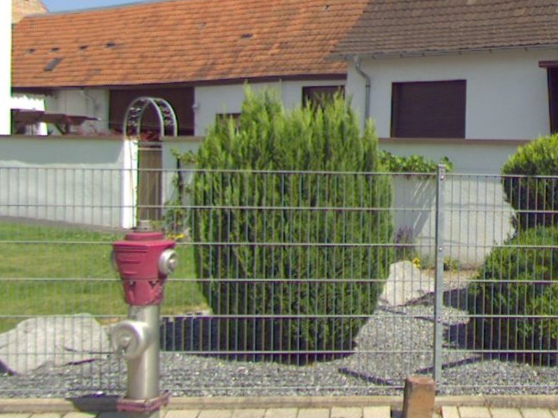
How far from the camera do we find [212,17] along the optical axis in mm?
26587

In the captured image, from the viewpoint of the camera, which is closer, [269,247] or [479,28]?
[269,247]

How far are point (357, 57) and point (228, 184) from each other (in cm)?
1160

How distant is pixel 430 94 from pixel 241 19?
10467 mm

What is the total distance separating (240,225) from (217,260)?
350mm

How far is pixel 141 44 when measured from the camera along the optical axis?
2769 centimetres

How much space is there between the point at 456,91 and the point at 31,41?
832 inches

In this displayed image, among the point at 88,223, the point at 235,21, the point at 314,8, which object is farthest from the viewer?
the point at 235,21

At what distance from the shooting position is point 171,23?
90.8ft

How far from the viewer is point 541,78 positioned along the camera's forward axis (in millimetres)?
14378

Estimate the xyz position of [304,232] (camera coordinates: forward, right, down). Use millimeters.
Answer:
(5645, 181, 144)

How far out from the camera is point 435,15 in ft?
54.4

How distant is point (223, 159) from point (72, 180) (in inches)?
416

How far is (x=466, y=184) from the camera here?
998 cm

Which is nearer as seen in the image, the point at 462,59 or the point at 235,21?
the point at 462,59

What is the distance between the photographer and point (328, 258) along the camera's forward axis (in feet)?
18.7

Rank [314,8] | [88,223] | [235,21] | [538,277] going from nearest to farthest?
[538,277], [88,223], [314,8], [235,21]

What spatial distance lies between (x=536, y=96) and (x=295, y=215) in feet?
32.9

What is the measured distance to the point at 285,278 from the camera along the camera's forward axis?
5604 millimetres

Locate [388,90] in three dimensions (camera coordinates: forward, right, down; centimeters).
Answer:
(1684, 217, -225)

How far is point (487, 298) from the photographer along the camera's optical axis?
6.26 metres

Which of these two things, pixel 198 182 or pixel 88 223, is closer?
pixel 198 182

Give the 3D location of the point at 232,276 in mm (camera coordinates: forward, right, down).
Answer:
(5022, -243, 363)
